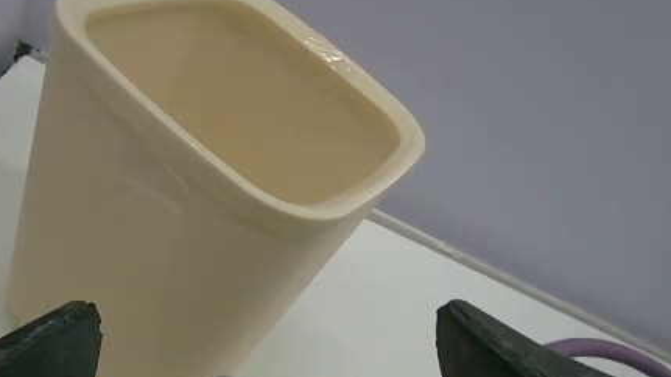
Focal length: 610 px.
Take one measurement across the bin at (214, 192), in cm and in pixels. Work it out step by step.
True size ≈ 29.1 cm
Edges: (29, 320), (291, 15)
Size in pixels = √((291 - 29)² + (320 - 15)²) = 402 px
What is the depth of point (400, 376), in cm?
63.7
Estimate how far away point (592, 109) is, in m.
0.716
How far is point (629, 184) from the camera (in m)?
0.778
